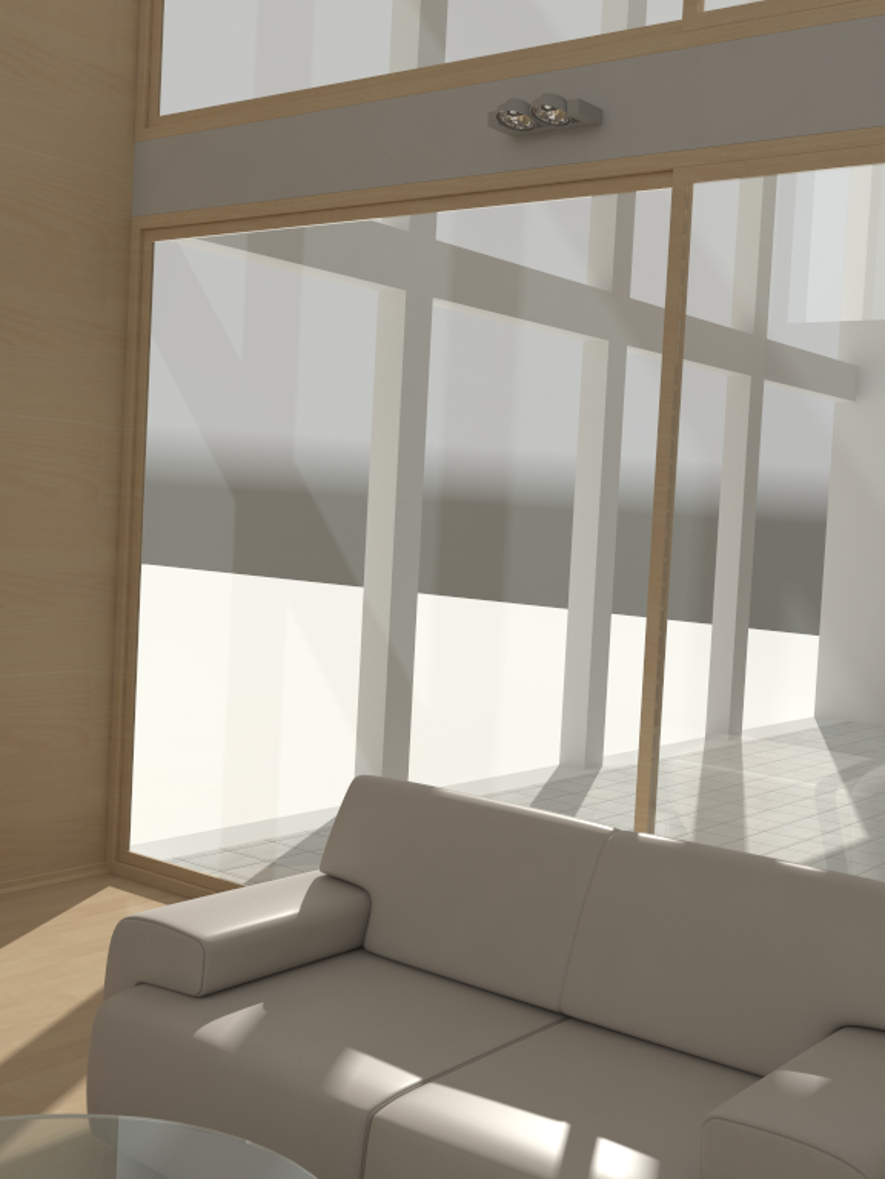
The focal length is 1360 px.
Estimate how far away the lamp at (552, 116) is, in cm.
425.1
